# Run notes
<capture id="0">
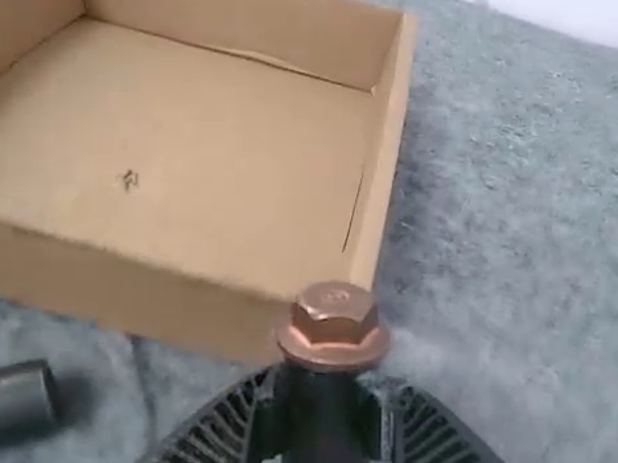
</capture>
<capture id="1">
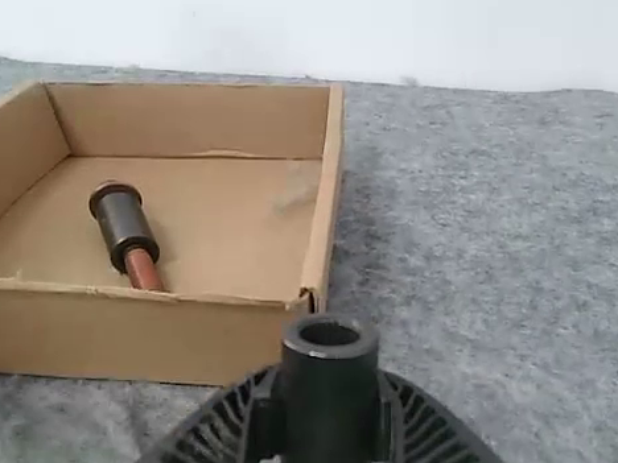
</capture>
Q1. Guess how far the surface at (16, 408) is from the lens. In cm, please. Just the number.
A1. 18.7

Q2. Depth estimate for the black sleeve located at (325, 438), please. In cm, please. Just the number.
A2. 11.0

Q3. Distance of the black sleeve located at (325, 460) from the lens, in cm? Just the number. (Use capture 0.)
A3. 11.3

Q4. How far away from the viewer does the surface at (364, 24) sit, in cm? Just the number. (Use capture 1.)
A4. 39.6

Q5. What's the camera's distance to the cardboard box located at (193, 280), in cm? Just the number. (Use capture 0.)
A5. 15.0

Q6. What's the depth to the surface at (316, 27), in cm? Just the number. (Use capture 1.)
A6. 40.4

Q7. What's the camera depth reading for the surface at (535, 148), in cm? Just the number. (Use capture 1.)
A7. 32.1

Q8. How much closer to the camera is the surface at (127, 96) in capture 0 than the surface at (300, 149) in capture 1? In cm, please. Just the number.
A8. 5.9

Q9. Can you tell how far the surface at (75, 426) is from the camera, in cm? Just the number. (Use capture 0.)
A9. 15.4

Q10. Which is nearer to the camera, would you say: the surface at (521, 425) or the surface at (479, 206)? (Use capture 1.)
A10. surface at (521, 425)

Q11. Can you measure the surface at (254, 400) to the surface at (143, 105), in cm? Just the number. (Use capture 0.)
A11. 16.4

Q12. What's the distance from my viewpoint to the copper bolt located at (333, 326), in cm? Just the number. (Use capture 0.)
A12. 11.0

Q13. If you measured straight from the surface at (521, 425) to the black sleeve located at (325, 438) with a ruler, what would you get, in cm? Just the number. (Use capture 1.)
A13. 8.9

